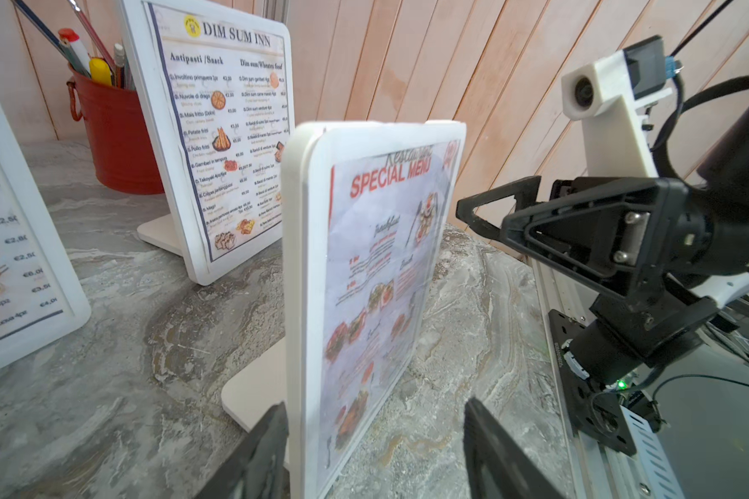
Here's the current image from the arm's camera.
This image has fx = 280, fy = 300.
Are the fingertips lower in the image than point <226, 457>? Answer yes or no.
No.
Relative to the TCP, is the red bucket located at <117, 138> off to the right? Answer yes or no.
No.
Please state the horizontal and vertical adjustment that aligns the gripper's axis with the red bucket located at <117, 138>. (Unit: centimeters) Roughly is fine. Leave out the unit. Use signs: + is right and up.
-28, 5
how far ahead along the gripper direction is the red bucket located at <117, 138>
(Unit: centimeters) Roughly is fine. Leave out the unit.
27
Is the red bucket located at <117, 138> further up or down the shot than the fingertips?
Up.
